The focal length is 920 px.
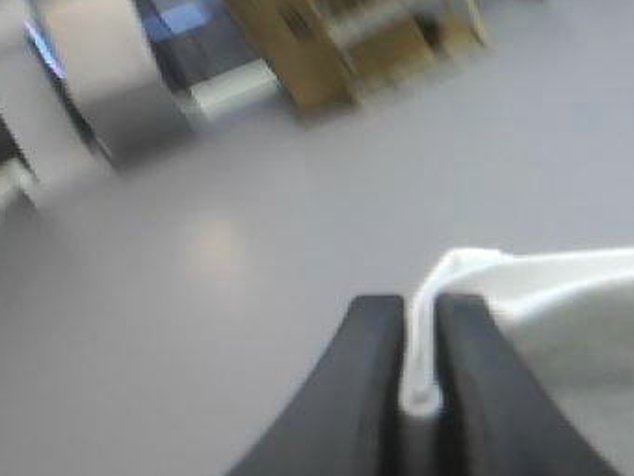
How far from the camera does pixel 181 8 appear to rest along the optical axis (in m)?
5.23

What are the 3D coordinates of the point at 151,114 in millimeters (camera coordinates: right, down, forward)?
(-874, -661, 4962)

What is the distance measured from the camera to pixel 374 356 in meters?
0.10

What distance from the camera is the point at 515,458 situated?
3.15 inches

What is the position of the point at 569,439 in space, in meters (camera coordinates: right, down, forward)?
(0.022, 0.018, 0.083)

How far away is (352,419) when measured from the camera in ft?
0.29

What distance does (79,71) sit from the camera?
4.85 metres

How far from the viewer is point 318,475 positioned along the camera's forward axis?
0.08 m

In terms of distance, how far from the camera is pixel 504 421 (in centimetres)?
8.6

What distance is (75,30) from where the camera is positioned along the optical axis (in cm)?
478.3

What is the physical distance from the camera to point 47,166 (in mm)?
5316

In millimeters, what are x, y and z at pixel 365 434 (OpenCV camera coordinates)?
(4, 17, 86)

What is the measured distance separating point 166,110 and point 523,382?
498.0cm
